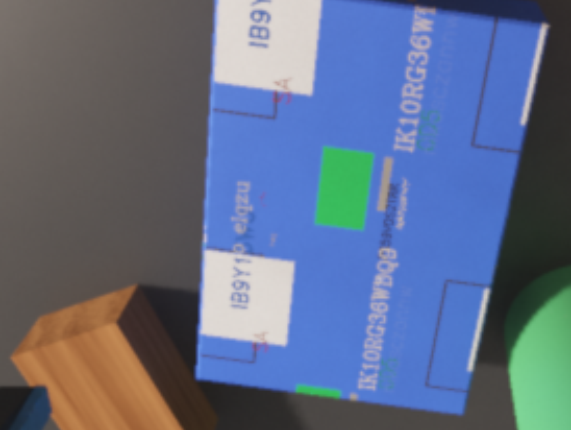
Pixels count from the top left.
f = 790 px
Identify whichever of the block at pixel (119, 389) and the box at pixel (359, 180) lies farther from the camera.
the block
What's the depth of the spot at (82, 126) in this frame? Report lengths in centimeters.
approximately 22.3 centimetres
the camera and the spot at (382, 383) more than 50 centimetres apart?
no
